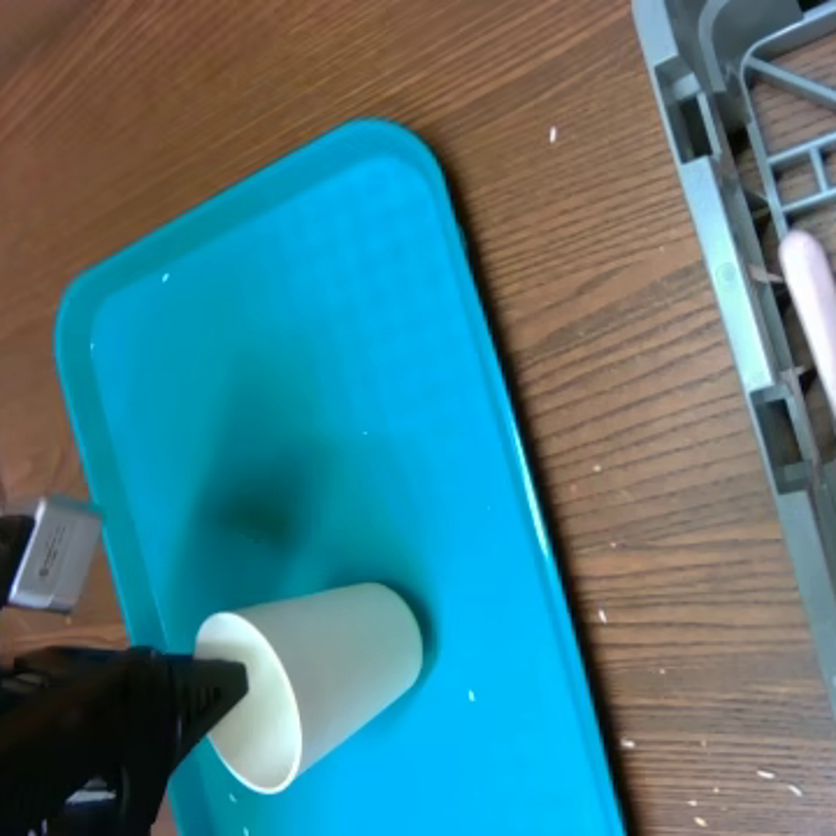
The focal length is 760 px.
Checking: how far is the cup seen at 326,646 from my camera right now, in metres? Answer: Close to 0.323 metres.
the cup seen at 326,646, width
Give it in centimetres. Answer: That'd be about 8.3 centimetres.
